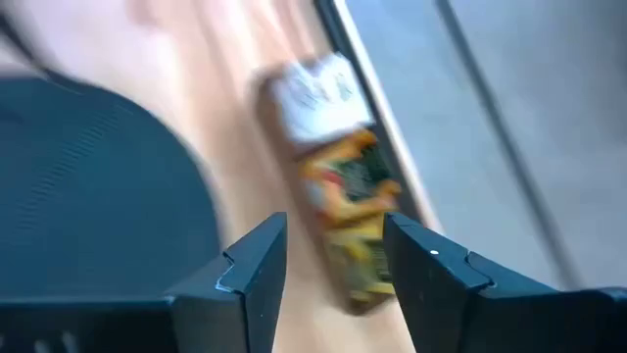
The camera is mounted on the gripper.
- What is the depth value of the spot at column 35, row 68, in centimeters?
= 30.5
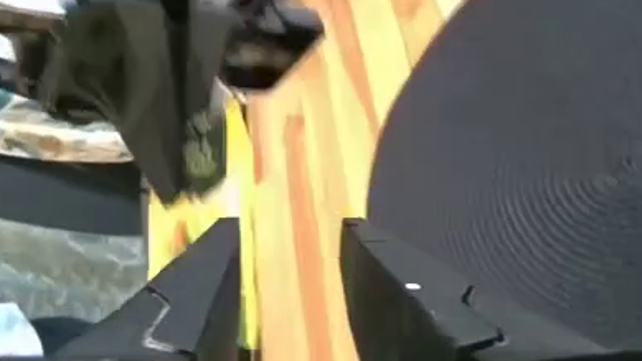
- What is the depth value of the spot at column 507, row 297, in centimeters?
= 34.3
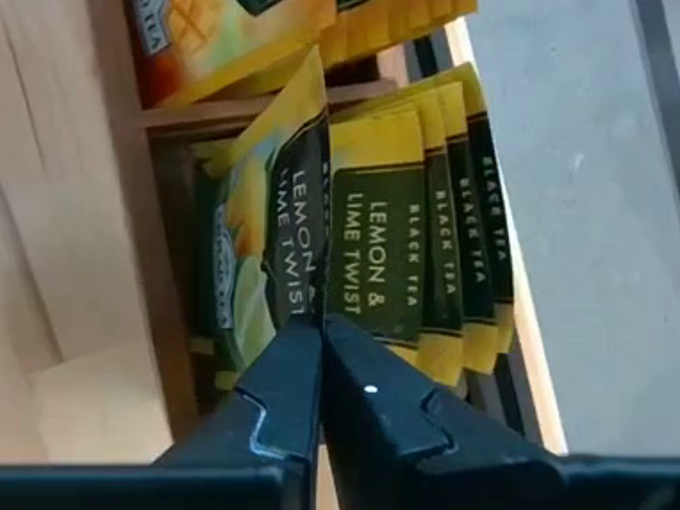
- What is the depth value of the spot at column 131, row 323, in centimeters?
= 18.0
